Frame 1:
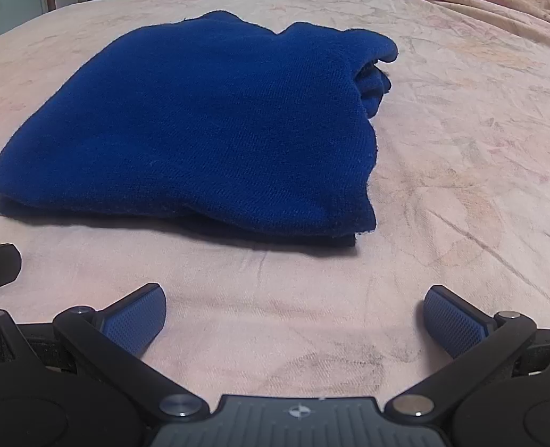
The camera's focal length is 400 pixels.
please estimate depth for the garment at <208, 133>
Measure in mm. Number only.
185
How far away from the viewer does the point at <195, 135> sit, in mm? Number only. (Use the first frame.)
185
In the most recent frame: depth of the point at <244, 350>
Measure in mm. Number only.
130
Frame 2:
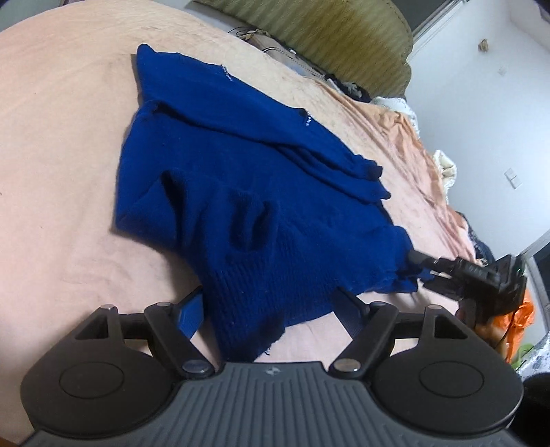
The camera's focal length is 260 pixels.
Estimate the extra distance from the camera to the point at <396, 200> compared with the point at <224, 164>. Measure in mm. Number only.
310
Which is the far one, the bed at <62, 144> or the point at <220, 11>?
point at <220, 11>
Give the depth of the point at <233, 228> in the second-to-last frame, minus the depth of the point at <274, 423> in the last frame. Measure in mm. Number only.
134
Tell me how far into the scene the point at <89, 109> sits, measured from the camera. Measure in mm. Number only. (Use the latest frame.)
158
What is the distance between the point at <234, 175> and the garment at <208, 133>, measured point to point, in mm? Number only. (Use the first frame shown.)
31
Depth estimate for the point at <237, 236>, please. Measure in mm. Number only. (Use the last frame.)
176
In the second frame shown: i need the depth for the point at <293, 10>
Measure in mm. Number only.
1120
